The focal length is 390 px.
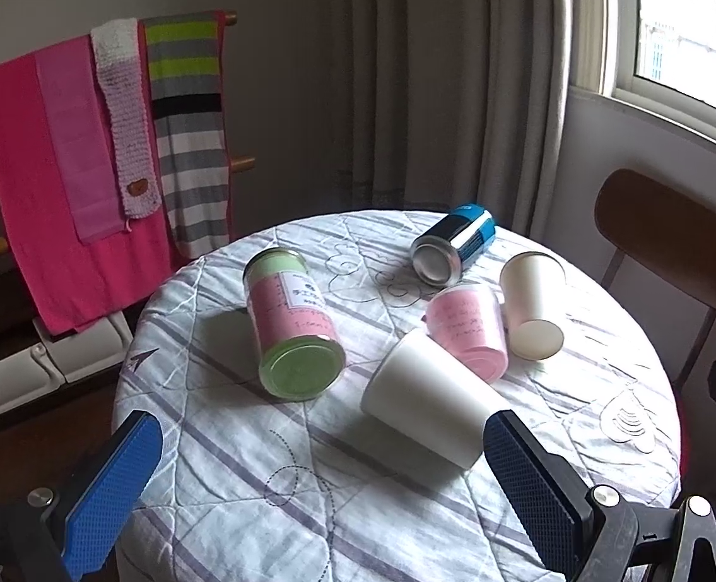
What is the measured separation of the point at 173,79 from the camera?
845 mm

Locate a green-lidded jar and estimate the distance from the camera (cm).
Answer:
(294, 325), 27.3 cm

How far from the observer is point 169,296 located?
399 mm

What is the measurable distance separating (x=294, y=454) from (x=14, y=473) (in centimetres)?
124.9

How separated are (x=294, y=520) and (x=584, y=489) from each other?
7.66 inches

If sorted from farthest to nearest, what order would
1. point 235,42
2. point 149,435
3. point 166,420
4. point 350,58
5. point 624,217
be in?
point 350,58 → point 235,42 → point 624,217 → point 166,420 → point 149,435

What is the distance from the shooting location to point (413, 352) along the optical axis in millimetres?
255

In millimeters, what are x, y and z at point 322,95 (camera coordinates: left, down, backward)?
(130, -789, -1425)

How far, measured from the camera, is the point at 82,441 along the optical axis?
0.932 m

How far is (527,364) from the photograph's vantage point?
0.328 meters

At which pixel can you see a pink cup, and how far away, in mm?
(468, 328), 294 mm

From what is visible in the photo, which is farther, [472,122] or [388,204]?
[388,204]

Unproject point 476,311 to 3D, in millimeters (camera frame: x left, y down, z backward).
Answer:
(-96, 16, -305)

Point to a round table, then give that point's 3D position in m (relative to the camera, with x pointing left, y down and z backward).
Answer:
[392, 549], at (-0.025, 0.154, -0.196)

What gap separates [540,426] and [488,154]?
80.7 cm

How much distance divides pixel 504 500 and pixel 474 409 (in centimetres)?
7.0

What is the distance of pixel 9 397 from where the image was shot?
33.63 inches

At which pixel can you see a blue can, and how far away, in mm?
(455, 252), 393 mm

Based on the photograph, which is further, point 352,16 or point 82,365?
point 352,16

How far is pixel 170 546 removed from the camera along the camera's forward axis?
0.603 ft

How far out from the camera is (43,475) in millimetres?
797

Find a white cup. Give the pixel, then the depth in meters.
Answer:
(427, 407), 0.232 meters
